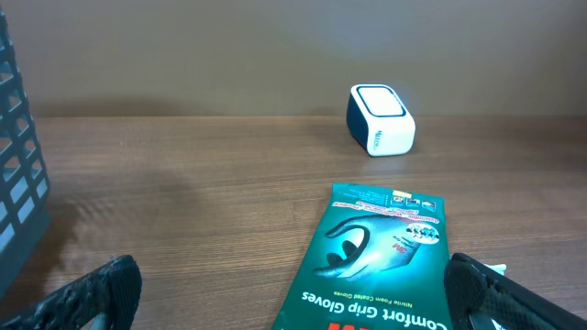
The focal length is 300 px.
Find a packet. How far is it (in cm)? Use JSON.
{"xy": [368, 287], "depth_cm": 25.6}
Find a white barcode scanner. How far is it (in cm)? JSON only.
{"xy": [380, 120], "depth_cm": 47.9}
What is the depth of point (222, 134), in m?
0.53
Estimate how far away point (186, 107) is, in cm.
57.7
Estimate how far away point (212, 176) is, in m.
0.42
